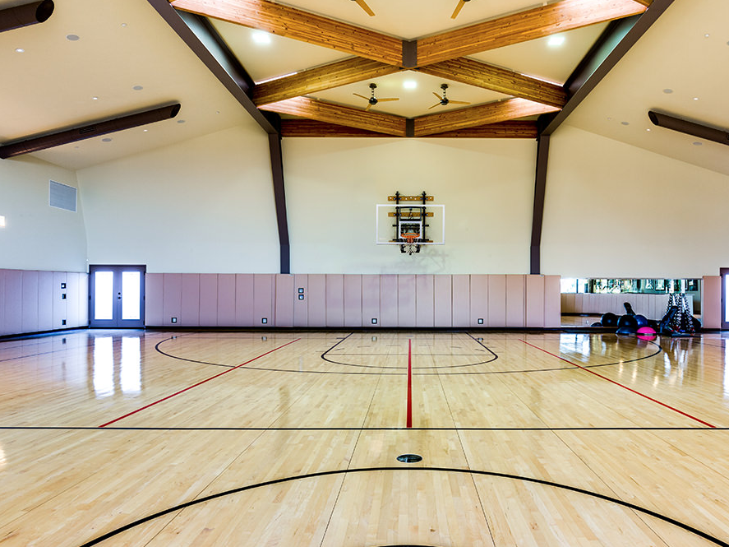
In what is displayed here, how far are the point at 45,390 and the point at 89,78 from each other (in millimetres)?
6723

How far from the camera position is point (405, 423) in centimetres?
523

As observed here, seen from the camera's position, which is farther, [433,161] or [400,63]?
[433,161]

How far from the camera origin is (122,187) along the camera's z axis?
16.4m

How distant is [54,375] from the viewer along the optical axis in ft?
27.8

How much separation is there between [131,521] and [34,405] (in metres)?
4.04

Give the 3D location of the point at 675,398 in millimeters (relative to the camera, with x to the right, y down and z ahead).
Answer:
(4055, 1624, 6147)

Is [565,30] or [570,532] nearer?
[570,532]

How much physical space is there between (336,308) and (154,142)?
7419 mm

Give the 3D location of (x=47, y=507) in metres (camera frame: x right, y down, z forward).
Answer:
(-2.04, 1.52, 3.40)

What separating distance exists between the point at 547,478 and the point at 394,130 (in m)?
12.9

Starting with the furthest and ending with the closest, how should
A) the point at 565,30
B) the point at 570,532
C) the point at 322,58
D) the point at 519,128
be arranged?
1. the point at 519,128
2. the point at 322,58
3. the point at 565,30
4. the point at 570,532

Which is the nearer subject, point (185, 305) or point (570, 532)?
point (570, 532)

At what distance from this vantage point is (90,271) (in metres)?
17.2

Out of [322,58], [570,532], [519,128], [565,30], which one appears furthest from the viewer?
[519,128]

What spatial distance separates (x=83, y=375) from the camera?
8.43 m

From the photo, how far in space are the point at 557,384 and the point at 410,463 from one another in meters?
4.03

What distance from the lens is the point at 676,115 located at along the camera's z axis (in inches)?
464

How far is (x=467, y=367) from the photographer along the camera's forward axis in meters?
9.00

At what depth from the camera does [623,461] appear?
3.92m

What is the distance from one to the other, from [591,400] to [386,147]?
11.3 metres

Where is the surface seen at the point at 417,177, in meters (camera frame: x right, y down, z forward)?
(1.72, -3.08, 15.91)

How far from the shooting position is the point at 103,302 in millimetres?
17449
